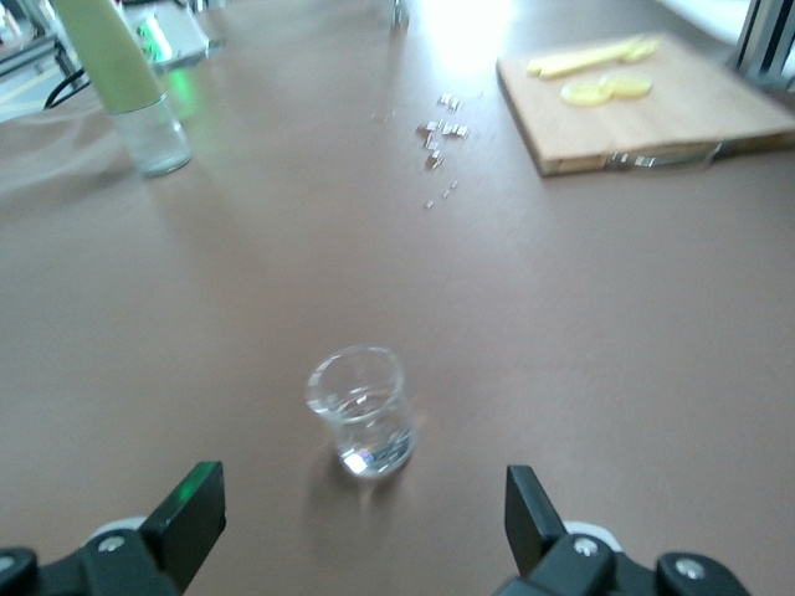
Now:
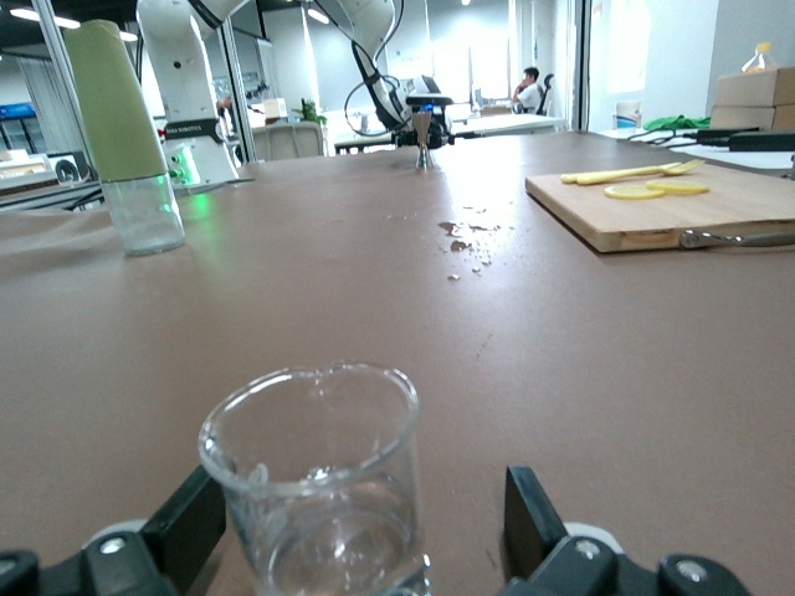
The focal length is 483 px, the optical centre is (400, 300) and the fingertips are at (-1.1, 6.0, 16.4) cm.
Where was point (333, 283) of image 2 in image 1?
[334, 212]
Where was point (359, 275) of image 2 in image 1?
[353, 201]
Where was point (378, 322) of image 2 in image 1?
[373, 257]
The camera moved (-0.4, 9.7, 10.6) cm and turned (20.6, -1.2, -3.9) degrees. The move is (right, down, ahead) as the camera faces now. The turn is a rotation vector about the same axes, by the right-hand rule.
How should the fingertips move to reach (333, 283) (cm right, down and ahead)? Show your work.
Match in image 1: (334, 212)
Lens distortion: small
Corrected for the turn = (334, 212) rotated by (-20.6, 1.2, 3.9) degrees = (345, 383)
Shift in y = 383 − 283 = 100 px
Pixels from centre = 383 − 300 = 83 px
Depth = (focal length × move down − pixels from centre × move ahead) / shift = (483 × 9.7 − 83 × 10.6) / 100 = (4685.1 − 879.8) / 100 = 3805.3 / 100 = 38.1 cm
Right of the camera = (x − centre x) × depth / focal length = (333 − 400) × 38.1 / 483 = -5.3 cm
Down from the camera = (y − centre y) × depth / focal length = (283 − 300) × 38.1 / 483 = -1.3 cm
From the fingertips = (right, down, depth) − fingertips = (-5.3, -1.3, 38.1) − (-1.1, 6.0, 16.4) = (-4.2, -7.3, 21.7) cm
Between the fingers? no
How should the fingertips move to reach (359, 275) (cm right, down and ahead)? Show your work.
Match in image 1: (353, 201)
Lens distortion: small
Corrected for the turn = (353, 201) rotated by (-20.6, 1.2, 3.9) degrees = (365, 374)
Shift in y = 374 − 275 = 99 px
Pixels from centre = 374 − 300 = 74 px
Depth = (focal length × move down − pixels from centre × move ahead) / shift = (483 × 9.7 − 74 × 10.6) / 99 = (4685.1 − 784.4) / 99 = 3900.7 / 99 = 39.4 cm
Right of the camera = (x − centre x) × depth / focal length = (359 − 400) × 39.4 / 483 = -3.3 cm
Down from the camera = (y − centre y) × depth / focal length = (275 − 300) × 39.4 / 483 = -2.0 cm
From the fingertips = (right, down, depth) − fingertips = (-3.3, -2.0, 39.4) − (-1.1, 6.0, 16.4) = (-2.2, -8.0, 23.0) cm
Between the fingers? no
